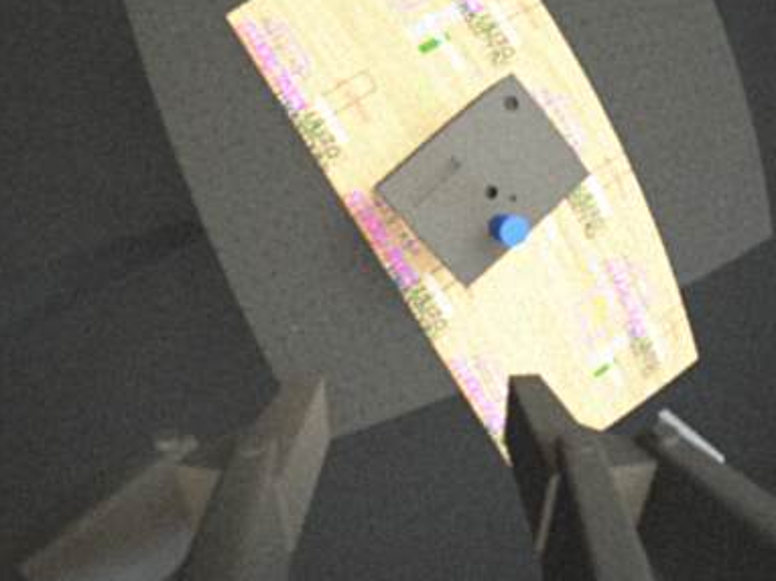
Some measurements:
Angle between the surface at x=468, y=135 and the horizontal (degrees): 0
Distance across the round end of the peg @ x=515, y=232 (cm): 1.8
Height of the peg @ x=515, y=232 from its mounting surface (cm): 2.8
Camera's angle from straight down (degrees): 15
